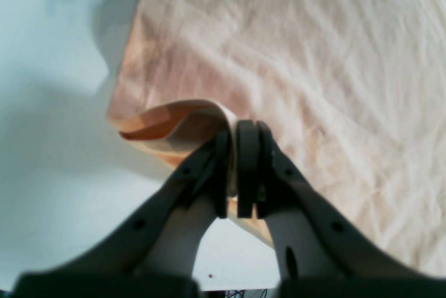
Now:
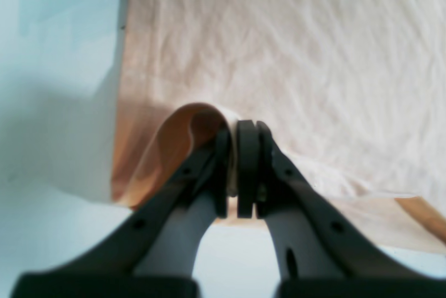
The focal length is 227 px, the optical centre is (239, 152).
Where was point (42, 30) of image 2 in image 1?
out of view
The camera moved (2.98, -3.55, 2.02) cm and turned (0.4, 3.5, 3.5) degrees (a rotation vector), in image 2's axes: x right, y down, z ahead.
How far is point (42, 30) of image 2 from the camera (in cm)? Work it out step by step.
In image 1: out of view, so can't triangulate
Depth by eye ≈ 12.6 cm
